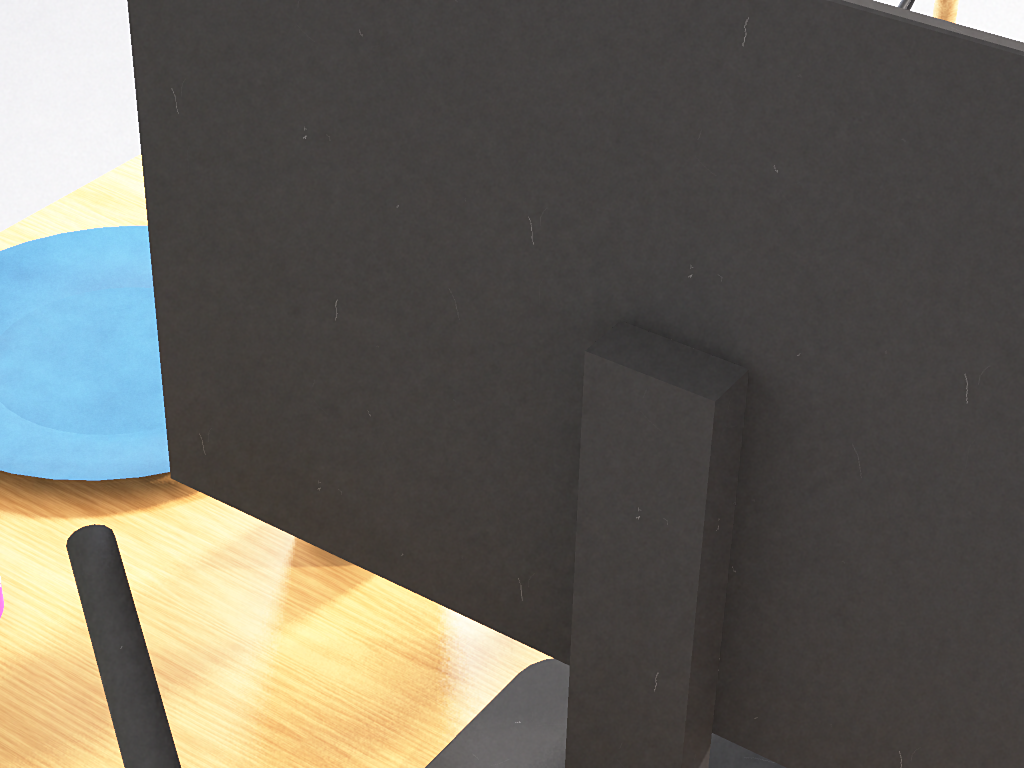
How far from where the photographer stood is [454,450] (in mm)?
886

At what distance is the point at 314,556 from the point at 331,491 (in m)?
0.176

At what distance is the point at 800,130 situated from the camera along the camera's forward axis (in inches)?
27.96

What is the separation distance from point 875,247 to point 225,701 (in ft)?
1.480

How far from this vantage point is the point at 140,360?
1.253 meters

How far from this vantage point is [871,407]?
2.457ft

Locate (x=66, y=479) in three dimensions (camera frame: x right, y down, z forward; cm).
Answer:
(-24.0, 5.1, 114.0)

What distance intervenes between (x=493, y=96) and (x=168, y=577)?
1.365 ft

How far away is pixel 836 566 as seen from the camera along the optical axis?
0.794m

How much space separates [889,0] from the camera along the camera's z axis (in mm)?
3413

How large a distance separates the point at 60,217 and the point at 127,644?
567mm

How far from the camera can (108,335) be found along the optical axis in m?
1.274

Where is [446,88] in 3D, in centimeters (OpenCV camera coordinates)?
(-2.5, -11.1, 79.2)

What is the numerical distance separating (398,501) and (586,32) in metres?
0.262

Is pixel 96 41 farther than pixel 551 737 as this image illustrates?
Yes

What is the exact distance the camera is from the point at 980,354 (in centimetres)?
71.2

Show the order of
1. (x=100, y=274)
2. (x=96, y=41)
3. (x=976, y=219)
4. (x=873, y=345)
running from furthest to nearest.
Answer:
1. (x=96, y=41)
2. (x=100, y=274)
3. (x=873, y=345)
4. (x=976, y=219)

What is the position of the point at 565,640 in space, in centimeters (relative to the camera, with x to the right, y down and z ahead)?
(2.3, 10.9, 90.3)

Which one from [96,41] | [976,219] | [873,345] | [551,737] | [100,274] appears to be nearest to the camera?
[976,219]

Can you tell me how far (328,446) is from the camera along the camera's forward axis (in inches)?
36.69

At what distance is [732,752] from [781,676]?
0.160 m

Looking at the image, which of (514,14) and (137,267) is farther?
(137,267)
